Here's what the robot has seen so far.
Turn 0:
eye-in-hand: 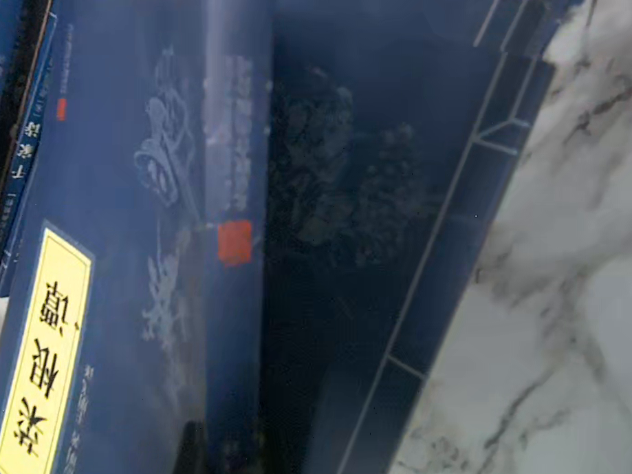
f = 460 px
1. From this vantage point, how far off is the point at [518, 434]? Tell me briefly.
Roughly 13.6 centimetres from the viewpoint.
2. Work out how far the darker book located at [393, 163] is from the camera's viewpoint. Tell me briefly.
Looks like 11.8 centimetres.
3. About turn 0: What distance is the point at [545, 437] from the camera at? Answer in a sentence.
It's about 13.3 centimetres away.
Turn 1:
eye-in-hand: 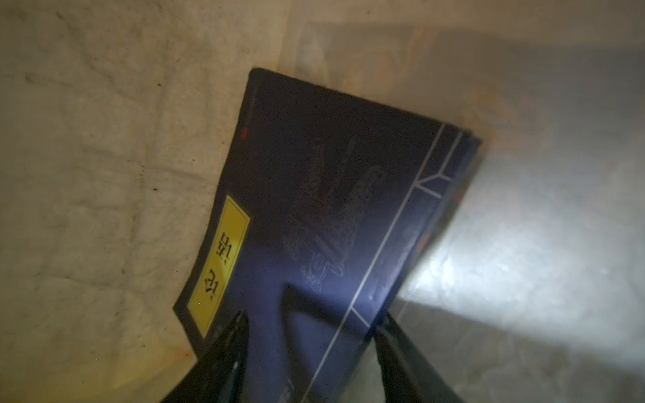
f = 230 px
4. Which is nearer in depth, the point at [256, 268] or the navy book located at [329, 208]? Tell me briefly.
Looks like the navy book located at [329, 208].
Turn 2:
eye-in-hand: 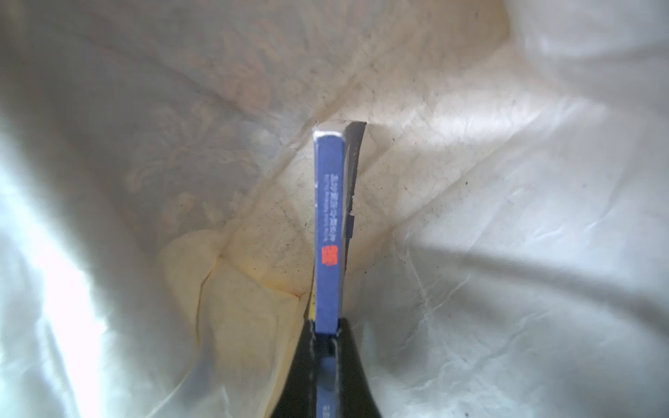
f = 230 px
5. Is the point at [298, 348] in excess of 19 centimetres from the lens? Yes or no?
no
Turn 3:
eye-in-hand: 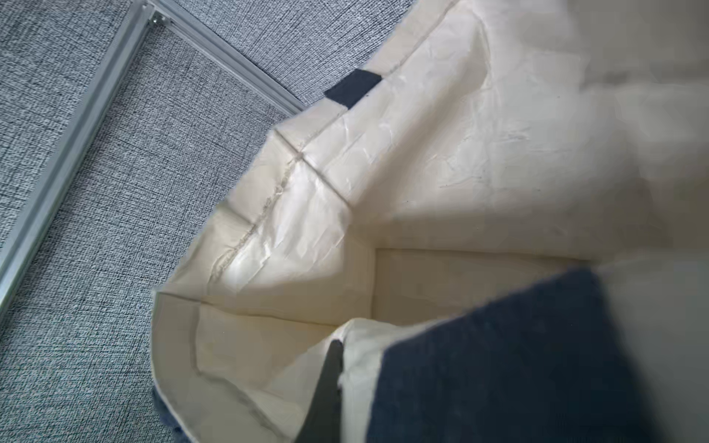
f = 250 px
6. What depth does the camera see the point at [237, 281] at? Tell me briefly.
Roughly 16.3 centimetres.
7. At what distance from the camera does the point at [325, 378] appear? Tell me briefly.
Close to 7.4 centimetres.
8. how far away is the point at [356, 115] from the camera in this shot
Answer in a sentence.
I'd estimate 15.3 centimetres.
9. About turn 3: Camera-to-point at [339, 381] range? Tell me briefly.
Approximately 7.3 centimetres.
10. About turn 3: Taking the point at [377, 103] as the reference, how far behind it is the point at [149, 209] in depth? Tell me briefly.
35.0 centimetres more distance.
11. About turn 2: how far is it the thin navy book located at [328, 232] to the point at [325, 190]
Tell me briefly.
Estimated: 1.3 centimetres.
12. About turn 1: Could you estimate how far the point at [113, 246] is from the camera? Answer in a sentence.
The camera is 14.3 centimetres from the point at [113, 246].
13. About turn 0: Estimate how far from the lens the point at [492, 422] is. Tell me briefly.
Around 13.9 centimetres.
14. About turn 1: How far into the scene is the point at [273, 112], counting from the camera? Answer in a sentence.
The camera is 13.7 centimetres from the point at [273, 112].
